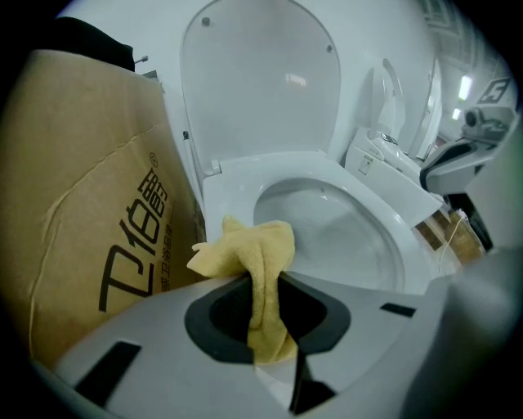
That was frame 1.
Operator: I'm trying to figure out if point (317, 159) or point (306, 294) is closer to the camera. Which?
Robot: point (306, 294)
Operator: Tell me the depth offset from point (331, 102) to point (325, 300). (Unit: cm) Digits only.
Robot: -17.6
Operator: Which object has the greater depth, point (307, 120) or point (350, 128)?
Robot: point (350, 128)
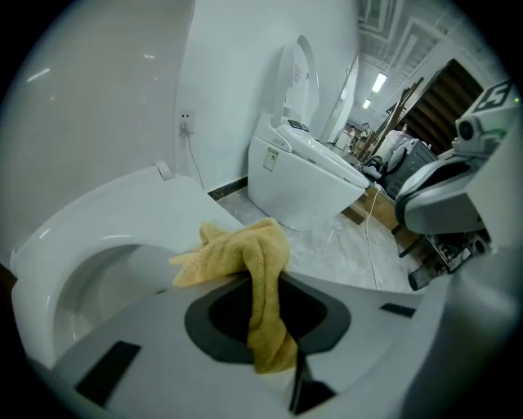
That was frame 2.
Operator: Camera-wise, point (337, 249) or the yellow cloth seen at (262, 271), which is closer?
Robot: yellow cloth seen at (262, 271)
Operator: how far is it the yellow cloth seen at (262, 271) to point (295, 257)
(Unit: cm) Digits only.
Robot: 57.8
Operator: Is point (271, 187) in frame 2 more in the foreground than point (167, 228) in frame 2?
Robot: No.
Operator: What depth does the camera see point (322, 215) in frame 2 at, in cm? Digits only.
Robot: 61.0
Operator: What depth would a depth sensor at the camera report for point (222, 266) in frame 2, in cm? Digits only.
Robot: 9.4
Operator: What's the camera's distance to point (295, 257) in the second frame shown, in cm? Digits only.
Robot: 60.3
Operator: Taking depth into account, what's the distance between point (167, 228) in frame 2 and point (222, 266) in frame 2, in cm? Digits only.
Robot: 7.6
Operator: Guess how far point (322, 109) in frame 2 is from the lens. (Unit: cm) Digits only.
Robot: 134.5
